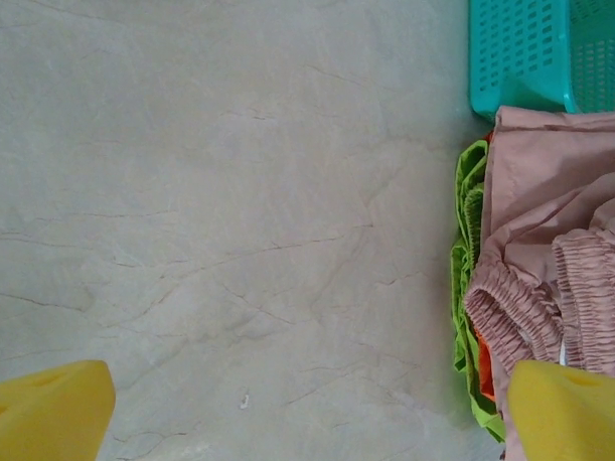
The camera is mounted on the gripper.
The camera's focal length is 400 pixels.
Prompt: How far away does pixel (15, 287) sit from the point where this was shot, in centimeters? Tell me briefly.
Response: Its depth is about 15.5 centimetres.

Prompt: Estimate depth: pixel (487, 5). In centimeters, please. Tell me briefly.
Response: About 42.1 centimetres.

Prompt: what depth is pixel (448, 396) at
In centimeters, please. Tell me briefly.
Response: Looks like 39.3 centimetres.

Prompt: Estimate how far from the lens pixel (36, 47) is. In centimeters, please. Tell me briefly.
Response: It's 16.2 centimetres away.

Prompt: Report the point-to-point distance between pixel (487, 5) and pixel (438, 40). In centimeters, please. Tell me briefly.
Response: The distance is about 8.0 centimetres.

